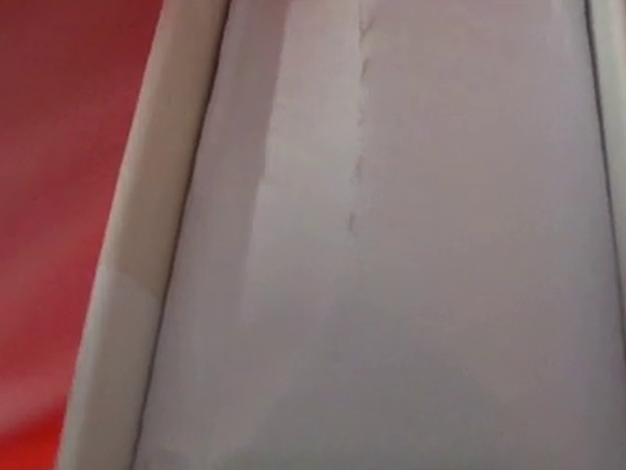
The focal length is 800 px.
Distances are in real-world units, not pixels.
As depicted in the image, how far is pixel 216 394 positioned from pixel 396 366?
0.017 metres

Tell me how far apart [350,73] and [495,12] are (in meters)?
0.020

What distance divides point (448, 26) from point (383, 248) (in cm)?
3.1

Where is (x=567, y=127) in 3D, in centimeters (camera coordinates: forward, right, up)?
(8.7, 2.9, 1.2)

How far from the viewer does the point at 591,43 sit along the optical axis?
91 millimetres

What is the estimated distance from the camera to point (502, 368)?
0.247ft

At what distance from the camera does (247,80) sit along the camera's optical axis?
96 millimetres

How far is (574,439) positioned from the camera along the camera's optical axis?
0.072 meters

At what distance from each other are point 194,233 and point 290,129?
16 millimetres

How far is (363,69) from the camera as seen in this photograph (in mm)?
94

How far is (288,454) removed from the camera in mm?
74

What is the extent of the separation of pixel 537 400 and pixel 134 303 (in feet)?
0.133

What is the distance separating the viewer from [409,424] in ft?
0.241

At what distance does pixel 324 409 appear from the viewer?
2.95 inches

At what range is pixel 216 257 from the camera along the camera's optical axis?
86mm

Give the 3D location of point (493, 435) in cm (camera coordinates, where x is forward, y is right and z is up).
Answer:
(7.2, 1.7, -1.9)

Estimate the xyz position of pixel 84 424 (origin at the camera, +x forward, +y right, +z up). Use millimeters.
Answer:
(74, -20, -17)
